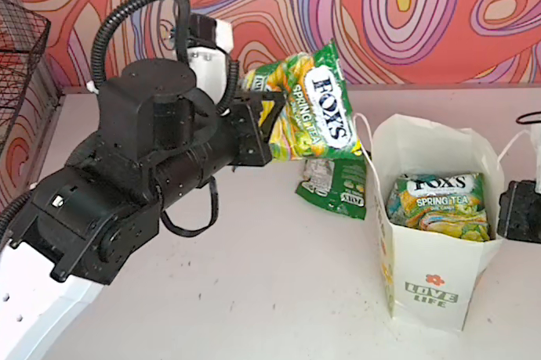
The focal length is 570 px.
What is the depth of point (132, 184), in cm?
44.6
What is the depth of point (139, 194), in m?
0.45
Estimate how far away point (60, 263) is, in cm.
40.1
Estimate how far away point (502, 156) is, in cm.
75.7
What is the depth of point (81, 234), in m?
0.41
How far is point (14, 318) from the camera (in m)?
0.39
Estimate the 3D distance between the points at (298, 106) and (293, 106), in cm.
0.6
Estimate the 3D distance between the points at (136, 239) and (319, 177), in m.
0.61
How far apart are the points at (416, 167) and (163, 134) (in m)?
0.58
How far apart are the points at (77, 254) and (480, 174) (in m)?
0.60
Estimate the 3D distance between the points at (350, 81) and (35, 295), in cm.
96.1
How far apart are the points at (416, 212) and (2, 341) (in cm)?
55.9
